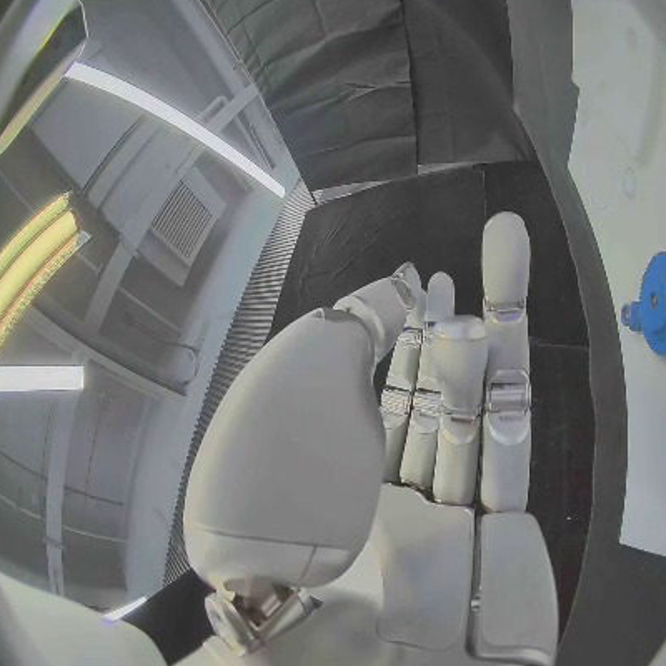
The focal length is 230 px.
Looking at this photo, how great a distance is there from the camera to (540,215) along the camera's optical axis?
66.7cm

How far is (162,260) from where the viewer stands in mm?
1446

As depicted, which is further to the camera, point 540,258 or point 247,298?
point 247,298

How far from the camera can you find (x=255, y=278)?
1625 millimetres

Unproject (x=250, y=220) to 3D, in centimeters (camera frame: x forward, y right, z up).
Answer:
(196.2, -77.4, 83.9)

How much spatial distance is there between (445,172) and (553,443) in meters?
1.128

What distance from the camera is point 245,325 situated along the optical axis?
1.453m

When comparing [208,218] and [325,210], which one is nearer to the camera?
[325,210]

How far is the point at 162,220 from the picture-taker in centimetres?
136.5

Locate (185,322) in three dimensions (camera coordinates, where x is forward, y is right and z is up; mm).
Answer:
(1577, -1155, 82)

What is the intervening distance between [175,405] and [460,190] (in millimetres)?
2068

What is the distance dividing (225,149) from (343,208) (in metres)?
0.928

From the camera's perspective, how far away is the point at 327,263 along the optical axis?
1154mm

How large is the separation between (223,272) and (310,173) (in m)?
0.988

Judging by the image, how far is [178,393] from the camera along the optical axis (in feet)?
4.691

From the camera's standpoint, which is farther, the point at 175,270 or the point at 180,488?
the point at 175,270

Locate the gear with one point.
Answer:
[665, 305]

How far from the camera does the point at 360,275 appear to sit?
1.006 meters
